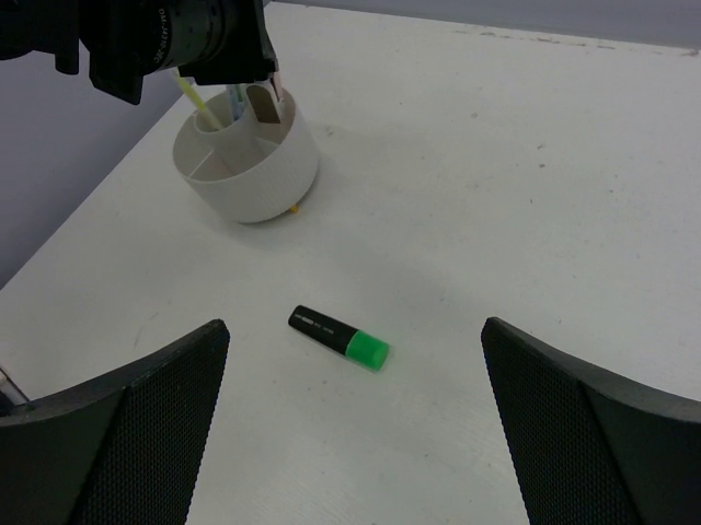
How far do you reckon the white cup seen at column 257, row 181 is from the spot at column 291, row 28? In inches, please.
16.1 inches
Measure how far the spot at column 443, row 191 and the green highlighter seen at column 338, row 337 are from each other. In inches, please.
7.7 inches
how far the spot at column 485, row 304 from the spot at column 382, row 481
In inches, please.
6.9 inches
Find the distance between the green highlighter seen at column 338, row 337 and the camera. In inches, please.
15.6 inches
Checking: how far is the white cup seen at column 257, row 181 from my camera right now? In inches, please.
17.1 inches
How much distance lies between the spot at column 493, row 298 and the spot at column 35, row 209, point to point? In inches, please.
25.4 inches
